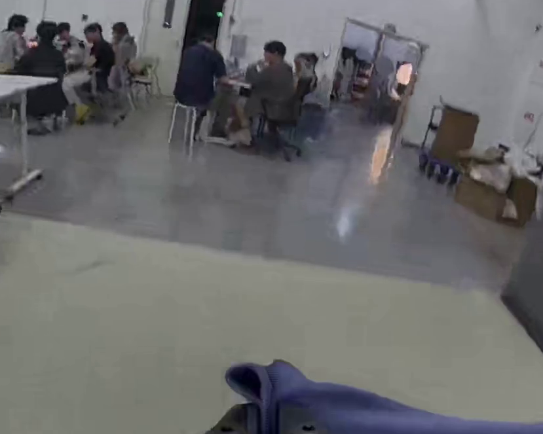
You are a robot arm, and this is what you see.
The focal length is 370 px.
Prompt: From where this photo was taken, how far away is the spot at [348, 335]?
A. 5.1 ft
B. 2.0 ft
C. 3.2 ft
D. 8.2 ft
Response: C

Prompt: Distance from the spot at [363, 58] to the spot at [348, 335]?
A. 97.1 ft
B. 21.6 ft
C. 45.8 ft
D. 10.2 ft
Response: B

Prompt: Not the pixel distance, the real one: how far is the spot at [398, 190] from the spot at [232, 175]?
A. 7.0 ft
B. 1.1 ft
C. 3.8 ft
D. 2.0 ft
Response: A

